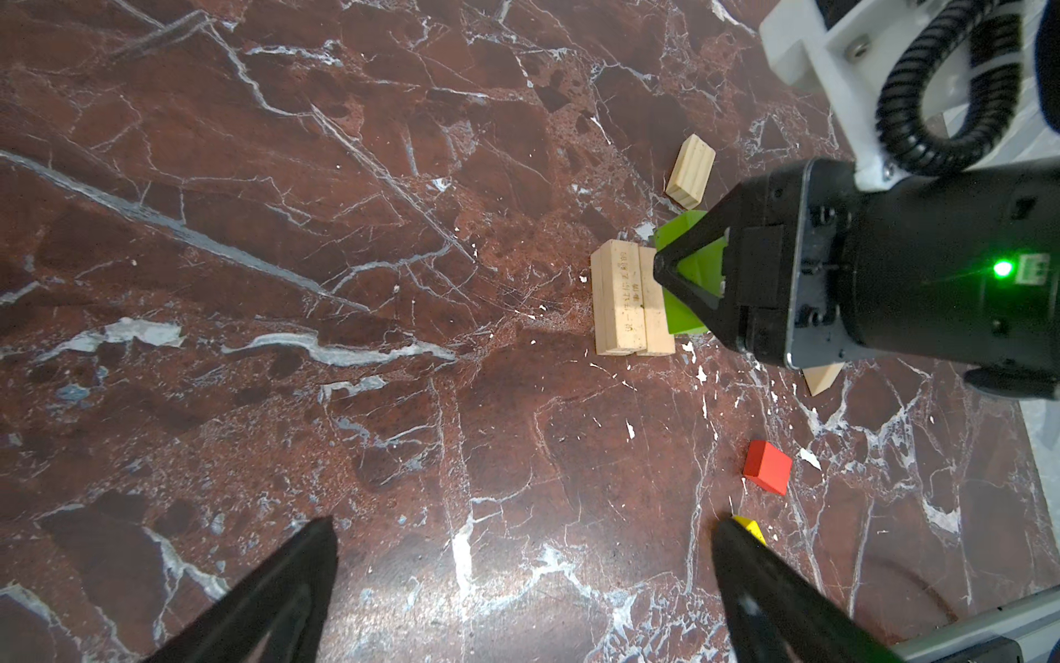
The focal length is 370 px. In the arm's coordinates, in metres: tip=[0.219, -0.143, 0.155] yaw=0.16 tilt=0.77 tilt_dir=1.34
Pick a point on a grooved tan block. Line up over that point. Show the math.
Grooved tan block: at (686, 187)
Spot straight below the gripper: (440, 475)
Offset right in the picture ≈ 0.199 m
Offset up in the picture ≈ 0.218 m
Picture right, in the arm's axes = (cos(yaw), sin(yaw)) = (cos(0.16), sin(0.16)) = (0.987, 0.159)
Picture up, in the arm's axes = (-sin(yaw), cos(yaw)) = (-0.159, 0.987)
Move = offset right · picture right + offset up · picture up = 0.199 · (0.987, 0.159) + 0.218 · (-0.159, 0.987) = (0.162, 0.247) m
Goal = tip + move = (0.219, -0.143) + (0.162, 0.247) = (0.381, 0.104) m
Length of the move = √(0.162² + 0.247²) = 0.295 m
Lined up before moving (within 0.02 m)? 0.295 ≥ 0.02, so no
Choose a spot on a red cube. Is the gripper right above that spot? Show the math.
Red cube: at (767, 468)
Spot straight below the gripper: (440, 475)
Offset right in the picture ≈ 0.257 m
Offset up in the picture ≈ -0.004 m
Picture right, in the arm's axes = (cos(yaw), sin(yaw)) = (cos(0.16), sin(0.16)) = (0.987, 0.159)
Picture up, in the arm's axes = (-sin(yaw), cos(yaw)) = (-0.159, 0.987)
Move = offset right · picture right + offset up · picture up = 0.257 · (0.987, 0.159) + (-0.004) · (-0.159, 0.987) = (0.254, 0.037) m
Goal = tip + move = (0.219, -0.143) + (0.254, 0.037) = (0.473, -0.106) m
Length of the move = √(0.254² + 0.037²) = 0.257 m
Lined up (within 0.02 m)? 0.257 ≥ 0.02, so no
